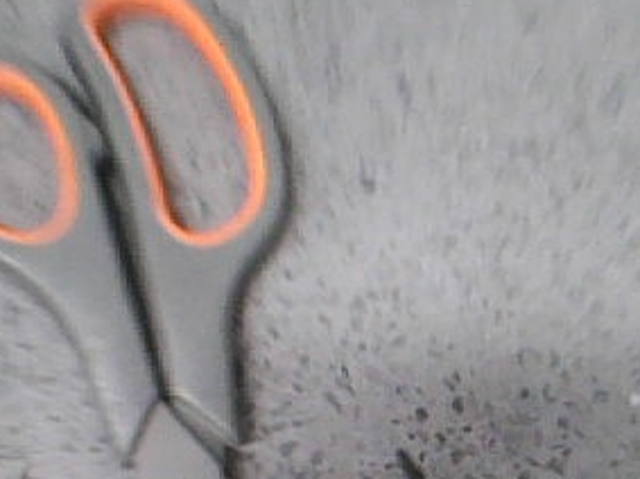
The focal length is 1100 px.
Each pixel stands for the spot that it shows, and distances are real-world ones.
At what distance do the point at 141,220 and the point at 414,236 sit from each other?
0.056 metres

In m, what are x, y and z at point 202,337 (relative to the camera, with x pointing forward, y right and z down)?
(0.201, -0.022, 0.018)

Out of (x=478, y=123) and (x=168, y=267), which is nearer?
(x=168, y=267)

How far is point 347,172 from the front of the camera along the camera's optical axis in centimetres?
23.0

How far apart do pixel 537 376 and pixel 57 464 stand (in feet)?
0.306

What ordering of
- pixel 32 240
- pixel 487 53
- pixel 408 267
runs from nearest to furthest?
1. pixel 32 240
2. pixel 408 267
3. pixel 487 53

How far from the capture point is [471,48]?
245 mm

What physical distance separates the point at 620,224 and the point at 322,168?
6.2cm

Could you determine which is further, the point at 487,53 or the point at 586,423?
the point at 487,53

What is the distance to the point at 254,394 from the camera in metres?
0.209

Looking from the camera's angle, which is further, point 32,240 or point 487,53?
point 487,53

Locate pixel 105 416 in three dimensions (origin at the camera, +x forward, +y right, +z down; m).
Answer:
(0.194, -0.038, 0.032)

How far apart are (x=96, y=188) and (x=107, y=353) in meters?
0.033

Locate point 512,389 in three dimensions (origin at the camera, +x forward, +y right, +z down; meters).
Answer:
(0.217, 0.037, 0.029)

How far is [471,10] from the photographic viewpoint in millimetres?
249

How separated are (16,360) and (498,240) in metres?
0.099

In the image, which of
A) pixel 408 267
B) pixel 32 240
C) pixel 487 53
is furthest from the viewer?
pixel 487 53

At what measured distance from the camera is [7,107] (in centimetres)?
22.0

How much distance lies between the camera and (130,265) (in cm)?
20.8

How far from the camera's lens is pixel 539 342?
8.73 inches

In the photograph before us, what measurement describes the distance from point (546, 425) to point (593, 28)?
0.299 feet

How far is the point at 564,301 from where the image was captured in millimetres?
226

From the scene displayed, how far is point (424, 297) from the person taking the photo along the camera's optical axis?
222 millimetres
